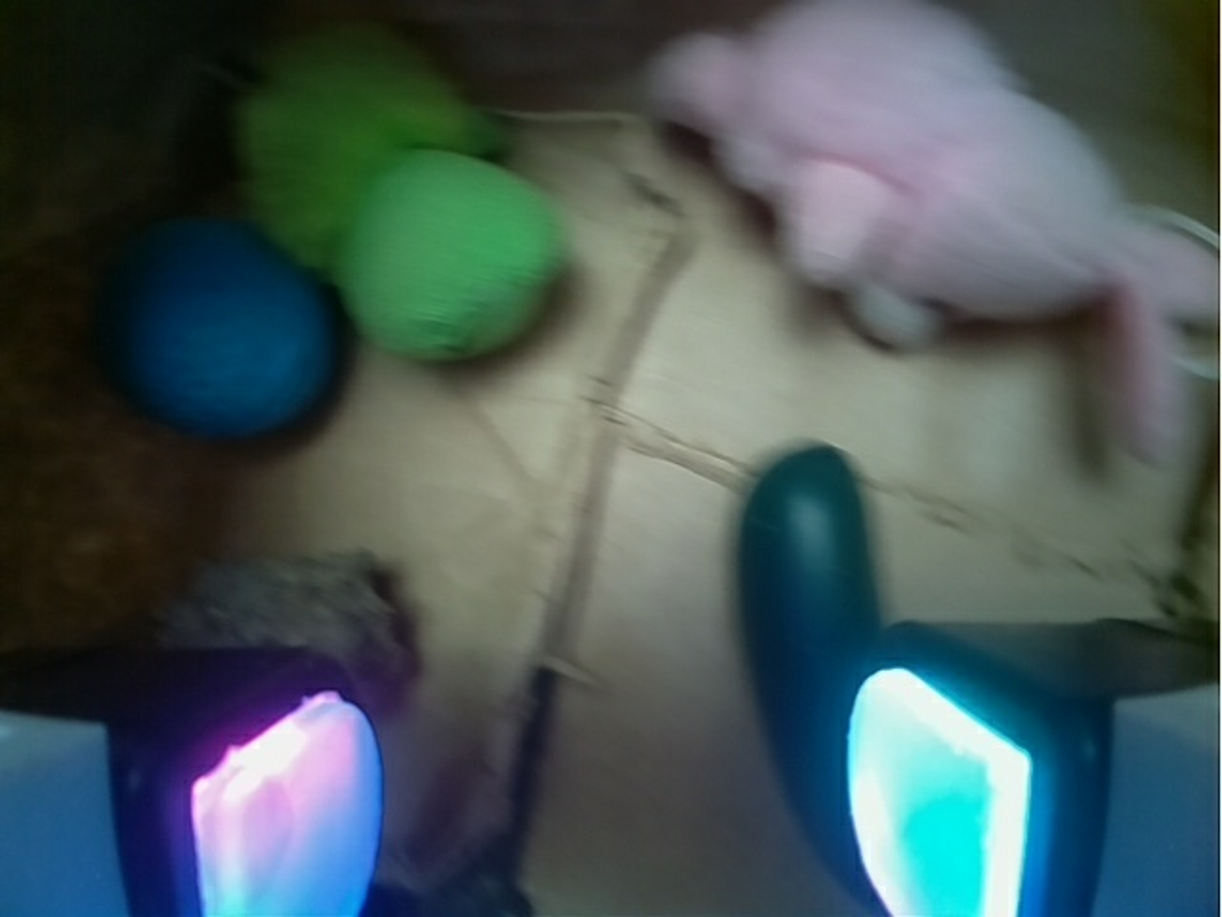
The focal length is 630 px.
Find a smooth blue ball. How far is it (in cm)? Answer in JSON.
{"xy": [218, 339], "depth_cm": 10.4}
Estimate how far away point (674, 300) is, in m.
0.119
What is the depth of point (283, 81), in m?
0.102
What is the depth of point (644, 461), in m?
0.118
